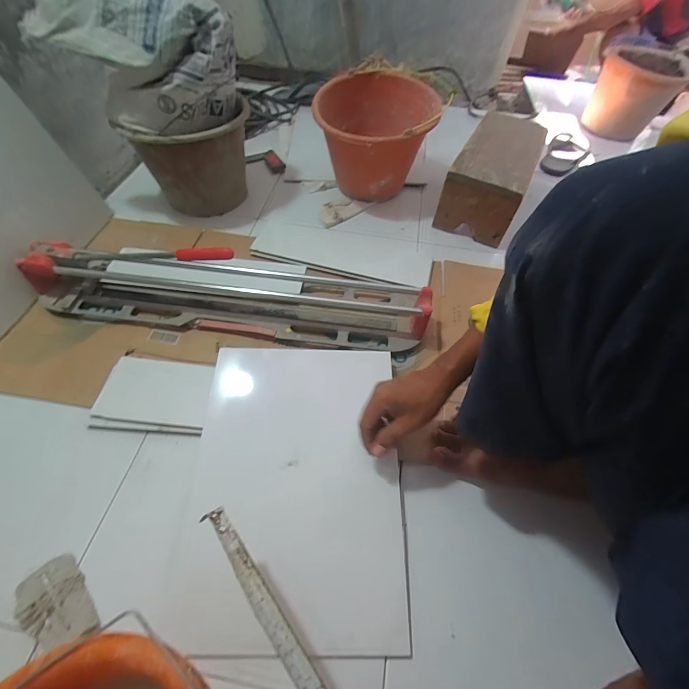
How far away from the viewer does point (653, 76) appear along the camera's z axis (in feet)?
3.42

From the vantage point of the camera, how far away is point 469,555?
0.46 m

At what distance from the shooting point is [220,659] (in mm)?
380

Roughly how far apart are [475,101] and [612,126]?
0.51 metres

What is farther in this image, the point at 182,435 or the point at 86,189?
the point at 86,189

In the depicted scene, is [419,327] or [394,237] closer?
[419,327]

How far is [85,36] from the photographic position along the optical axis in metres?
0.55

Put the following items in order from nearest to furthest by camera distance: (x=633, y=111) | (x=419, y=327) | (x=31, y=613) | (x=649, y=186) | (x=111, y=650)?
(x=649, y=186)
(x=111, y=650)
(x=31, y=613)
(x=419, y=327)
(x=633, y=111)

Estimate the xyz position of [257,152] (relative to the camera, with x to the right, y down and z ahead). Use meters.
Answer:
(-0.269, -0.590, 1.013)

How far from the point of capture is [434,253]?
81.7cm

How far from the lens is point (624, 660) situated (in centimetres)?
38.0

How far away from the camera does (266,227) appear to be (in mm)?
815

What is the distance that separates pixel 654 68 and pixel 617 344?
1.50 m

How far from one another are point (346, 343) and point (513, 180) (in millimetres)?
510

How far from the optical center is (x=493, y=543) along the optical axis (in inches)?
18.47

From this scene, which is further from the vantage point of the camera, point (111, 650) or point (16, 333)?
point (16, 333)

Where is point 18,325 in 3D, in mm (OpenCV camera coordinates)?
(-617, -36, 622)

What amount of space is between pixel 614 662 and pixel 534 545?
12.5 cm

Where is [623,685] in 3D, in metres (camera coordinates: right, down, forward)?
(0.300, 0.369, 0.360)

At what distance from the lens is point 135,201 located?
0.82m

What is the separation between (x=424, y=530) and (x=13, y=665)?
512 millimetres

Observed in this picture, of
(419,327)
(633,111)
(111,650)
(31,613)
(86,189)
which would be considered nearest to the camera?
(111,650)

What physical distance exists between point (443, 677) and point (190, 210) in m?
0.97
